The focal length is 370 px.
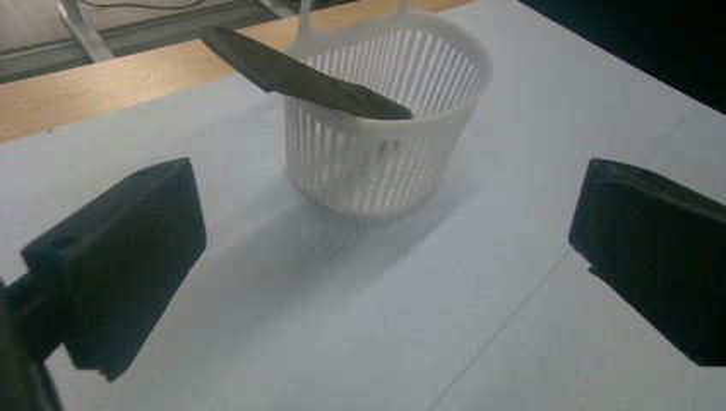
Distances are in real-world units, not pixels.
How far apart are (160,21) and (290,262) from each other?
1.621 metres

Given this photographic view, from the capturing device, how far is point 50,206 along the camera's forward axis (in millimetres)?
226

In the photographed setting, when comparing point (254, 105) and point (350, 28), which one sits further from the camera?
point (254, 105)

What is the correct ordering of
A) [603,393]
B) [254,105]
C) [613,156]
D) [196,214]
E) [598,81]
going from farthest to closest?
[598,81] → [613,156] → [254,105] → [603,393] → [196,214]

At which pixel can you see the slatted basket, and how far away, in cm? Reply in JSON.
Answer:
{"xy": [386, 161], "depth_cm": 20.6}

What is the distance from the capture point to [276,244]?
238mm

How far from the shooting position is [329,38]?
0.226 metres

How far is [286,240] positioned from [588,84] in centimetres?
40.2

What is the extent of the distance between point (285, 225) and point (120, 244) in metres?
0.187

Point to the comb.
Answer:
(309, 76)

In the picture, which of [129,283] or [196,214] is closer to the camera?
[129,283]

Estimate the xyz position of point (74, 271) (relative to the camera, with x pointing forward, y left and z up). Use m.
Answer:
(0.052, 0.041, -0.009)

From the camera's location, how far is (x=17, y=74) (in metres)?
1.165

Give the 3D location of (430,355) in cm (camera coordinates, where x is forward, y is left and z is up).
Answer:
(21.1, -3.8, -8.5)

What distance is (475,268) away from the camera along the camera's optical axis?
0.252m

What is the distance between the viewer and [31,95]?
0.308m

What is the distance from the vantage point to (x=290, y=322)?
20.9 centimetres

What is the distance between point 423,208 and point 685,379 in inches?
7.58

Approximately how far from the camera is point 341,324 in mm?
213
